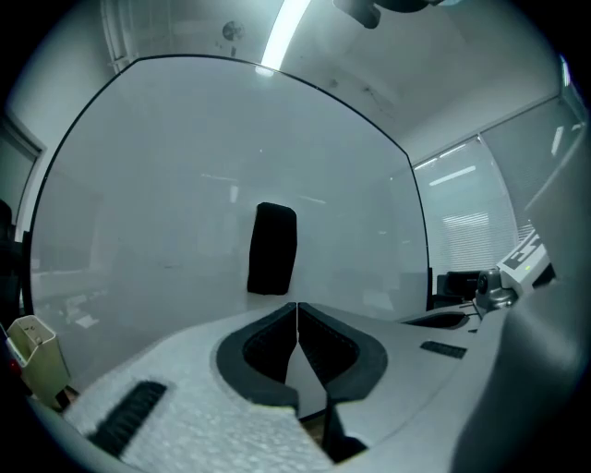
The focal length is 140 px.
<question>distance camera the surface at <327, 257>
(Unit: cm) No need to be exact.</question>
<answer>22cm</answer>
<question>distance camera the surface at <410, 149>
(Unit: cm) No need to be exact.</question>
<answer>144cm</answer>
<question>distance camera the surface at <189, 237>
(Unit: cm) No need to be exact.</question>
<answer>14cm</answer>
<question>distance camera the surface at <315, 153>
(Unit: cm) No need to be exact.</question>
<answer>25cm</answer>
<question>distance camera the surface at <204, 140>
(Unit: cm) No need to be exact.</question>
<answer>16cm</answer>
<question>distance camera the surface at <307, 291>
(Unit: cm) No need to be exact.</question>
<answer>20cm</answer>
